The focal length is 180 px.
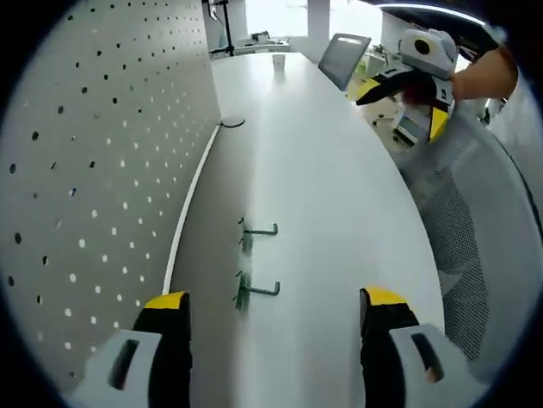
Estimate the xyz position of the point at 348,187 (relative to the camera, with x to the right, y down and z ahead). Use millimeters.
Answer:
(114, -25, 253)

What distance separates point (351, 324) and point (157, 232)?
0.230m

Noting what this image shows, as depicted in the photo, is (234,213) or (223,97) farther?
(223,97)

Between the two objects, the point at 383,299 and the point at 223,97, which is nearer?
the point at 383,299

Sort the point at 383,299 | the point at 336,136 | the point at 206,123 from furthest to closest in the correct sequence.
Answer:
the point at 336,136
the point at 206,123
the point at 383,299

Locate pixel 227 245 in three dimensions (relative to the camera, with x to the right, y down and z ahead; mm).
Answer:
(-52, 49, 208)

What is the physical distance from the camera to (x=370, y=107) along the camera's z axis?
2032mm

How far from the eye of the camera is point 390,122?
69.74 inches

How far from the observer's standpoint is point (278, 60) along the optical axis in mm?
696

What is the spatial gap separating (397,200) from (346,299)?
17.6 cm

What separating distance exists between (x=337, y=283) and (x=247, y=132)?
315 millimetres

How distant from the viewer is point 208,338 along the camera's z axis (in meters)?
0.143

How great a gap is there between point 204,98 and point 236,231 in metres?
0.251

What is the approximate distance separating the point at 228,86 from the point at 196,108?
441mm

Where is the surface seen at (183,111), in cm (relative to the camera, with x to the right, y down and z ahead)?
(-12.5, -13.3, 21.5)

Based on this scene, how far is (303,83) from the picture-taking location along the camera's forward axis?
55.8 centimetres

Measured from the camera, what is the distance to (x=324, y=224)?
219 mm

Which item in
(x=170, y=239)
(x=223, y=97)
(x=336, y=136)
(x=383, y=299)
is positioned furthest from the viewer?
(x=223, y=97)

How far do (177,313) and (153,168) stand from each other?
0.502ft

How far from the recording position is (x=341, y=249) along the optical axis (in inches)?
7.80

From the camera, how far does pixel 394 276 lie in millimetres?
170

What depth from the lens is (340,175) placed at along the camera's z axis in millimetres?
268
